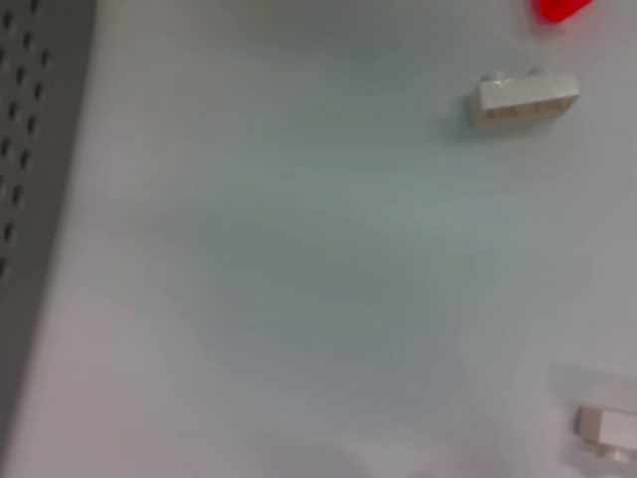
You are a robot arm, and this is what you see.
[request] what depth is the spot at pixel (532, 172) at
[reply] 20.7 cm
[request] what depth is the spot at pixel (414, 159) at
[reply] 20.9 cm
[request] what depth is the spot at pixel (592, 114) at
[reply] 21.0 cm
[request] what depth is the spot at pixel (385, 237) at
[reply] 20.5 cm
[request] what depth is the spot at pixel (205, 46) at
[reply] 21.9 cm
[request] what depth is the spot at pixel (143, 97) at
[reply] 21.6 cm
